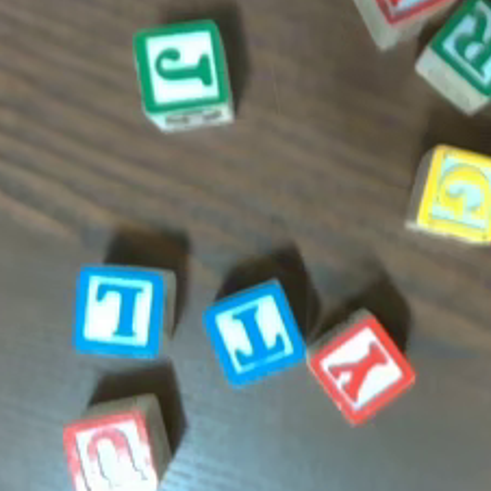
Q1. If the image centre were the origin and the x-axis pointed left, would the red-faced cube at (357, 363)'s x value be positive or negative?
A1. negative

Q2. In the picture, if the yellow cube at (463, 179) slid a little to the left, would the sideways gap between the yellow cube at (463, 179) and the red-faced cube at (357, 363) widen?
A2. no

